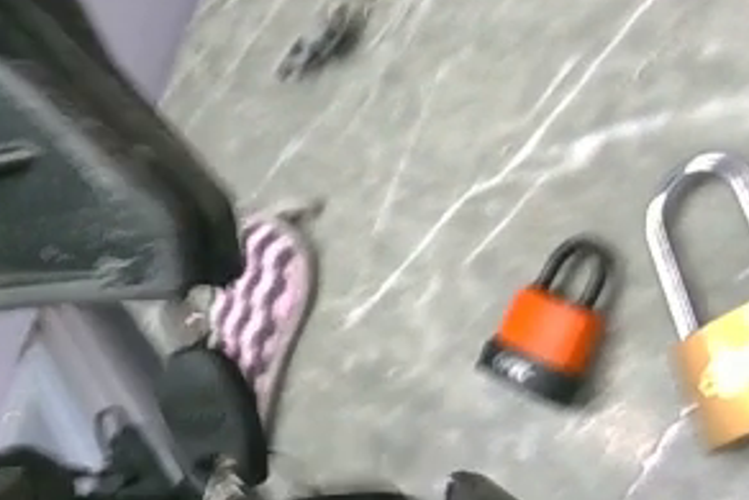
Query: Seen through the back of a slide of this image, which side holds the orange padlock, left or right?
A: left
B: right
Result: A
Query: Were the photo reflected across its vertical midline, where would the orange padlock end up, left or right?
A: right
B: left
Result: B
